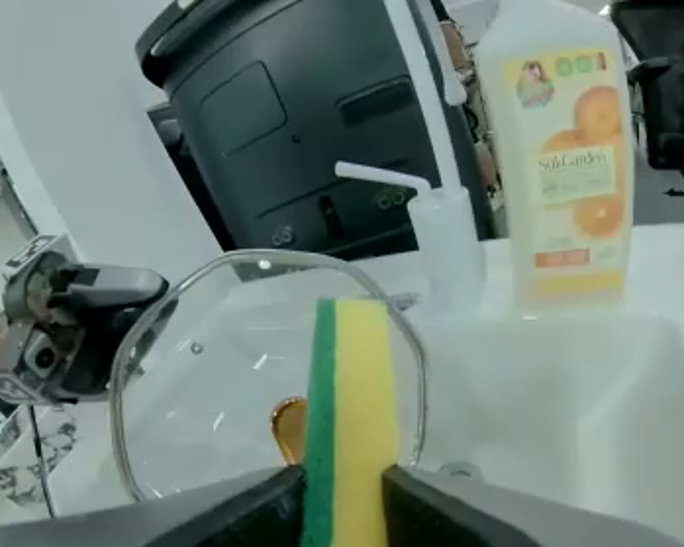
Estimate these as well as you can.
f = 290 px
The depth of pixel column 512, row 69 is 6.3 in.
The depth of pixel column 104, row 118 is 17.1 in.
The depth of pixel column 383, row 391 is 4.1 in.
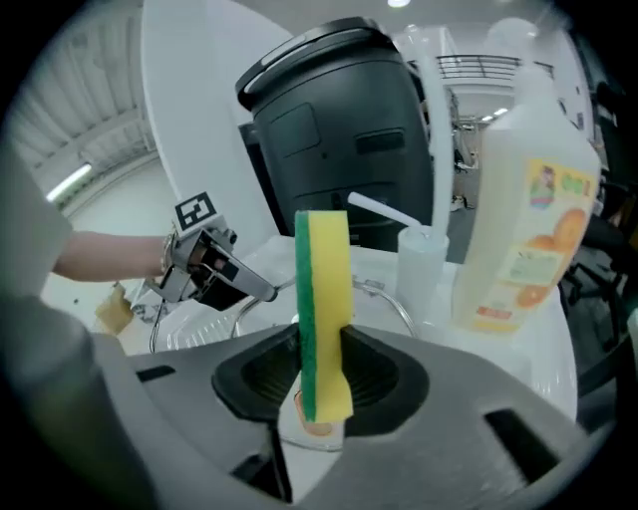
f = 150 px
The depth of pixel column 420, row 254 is 5.5 in.
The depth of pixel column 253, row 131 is 26.1 in.
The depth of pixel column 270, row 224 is 21.0 in.
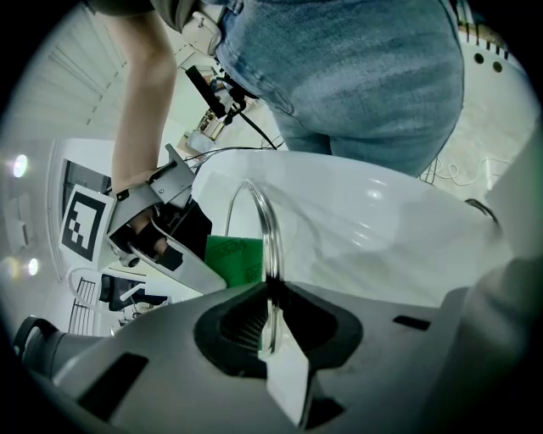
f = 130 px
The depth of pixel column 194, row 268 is 4.1 in.
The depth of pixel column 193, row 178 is 5.1 in.
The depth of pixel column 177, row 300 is 10.5 in.
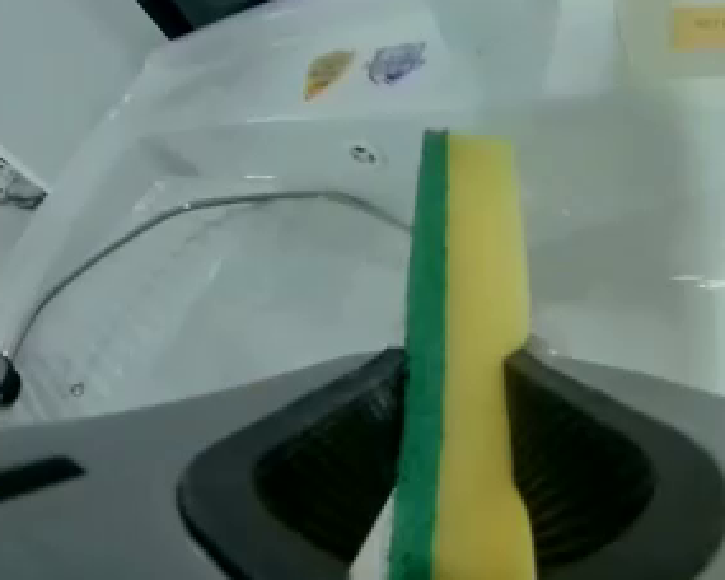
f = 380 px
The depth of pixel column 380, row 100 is 7.5 in.
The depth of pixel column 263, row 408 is 3.4 in.
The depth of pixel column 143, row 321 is 12.1 in.
